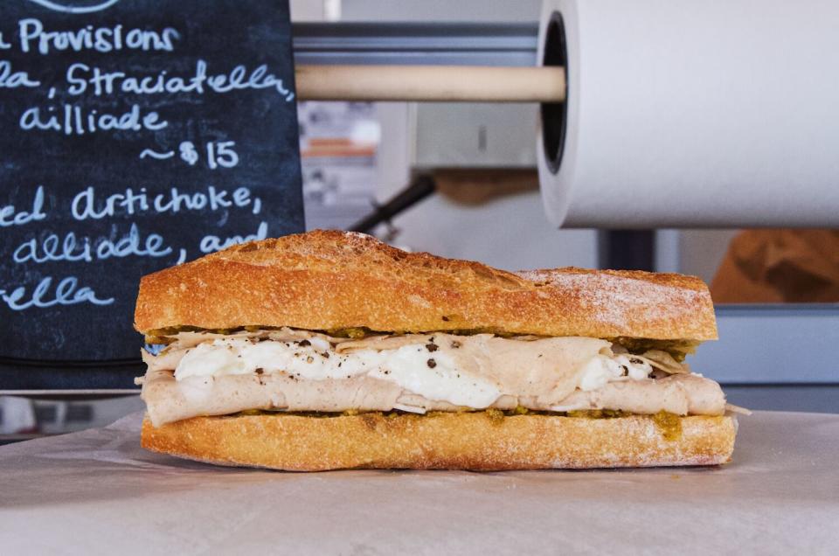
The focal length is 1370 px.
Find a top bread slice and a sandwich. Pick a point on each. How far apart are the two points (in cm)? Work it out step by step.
Top bread slice: at (414, 295), depth ≈ 48.0 cm
Sandwich: at (423, 362), depth ≈ 47.9 cm
Difference in the image plane ≈ 2.3 cm
Depth difference = 48.0 - 47.9 = 0.1 cm
Straight-line distance = √(difference in the image plane² + depth difference²) = √(2.3² + 0.1²) = 2.3 cm
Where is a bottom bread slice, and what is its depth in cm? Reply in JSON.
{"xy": [443, 442], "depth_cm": 47.9}
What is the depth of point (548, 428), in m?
0.482
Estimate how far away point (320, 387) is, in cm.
47.6
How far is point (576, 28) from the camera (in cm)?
54.9
